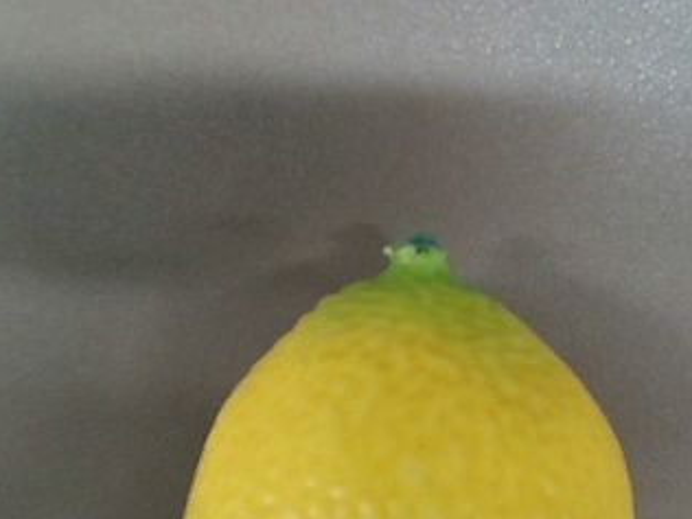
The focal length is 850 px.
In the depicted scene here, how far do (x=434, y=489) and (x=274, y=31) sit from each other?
0.079m

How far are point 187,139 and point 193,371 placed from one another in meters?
0.040

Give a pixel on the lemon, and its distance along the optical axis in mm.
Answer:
(406, 517), 93 mm

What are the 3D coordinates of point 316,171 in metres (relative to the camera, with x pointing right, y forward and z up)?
(-0.004, 0.142, 0.014)

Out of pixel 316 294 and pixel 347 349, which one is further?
pixel 316 294

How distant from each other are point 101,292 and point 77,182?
0.019 meters

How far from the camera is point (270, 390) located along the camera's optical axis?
0.360ft

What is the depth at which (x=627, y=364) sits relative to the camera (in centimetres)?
14.0

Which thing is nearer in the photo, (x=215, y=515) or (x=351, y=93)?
(x=215, y=515)

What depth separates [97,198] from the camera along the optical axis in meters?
0.148

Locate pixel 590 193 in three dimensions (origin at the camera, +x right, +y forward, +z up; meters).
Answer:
(0.040, 0.135, 0.011)

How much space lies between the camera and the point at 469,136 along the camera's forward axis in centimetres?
13.7

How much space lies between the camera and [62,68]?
145 mm

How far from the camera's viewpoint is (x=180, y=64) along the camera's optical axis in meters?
0.142

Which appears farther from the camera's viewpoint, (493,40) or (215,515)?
(493,40)

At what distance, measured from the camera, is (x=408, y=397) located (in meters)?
0.101

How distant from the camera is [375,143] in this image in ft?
0.457

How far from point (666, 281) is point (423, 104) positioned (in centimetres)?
5.0
